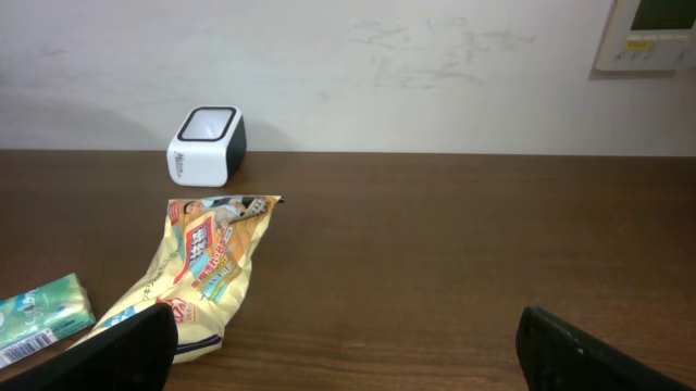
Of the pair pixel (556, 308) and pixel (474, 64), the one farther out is pixel (474, 64).
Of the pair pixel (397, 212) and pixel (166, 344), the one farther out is pixel (397, 212).
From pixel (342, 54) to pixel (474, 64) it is 21cm.
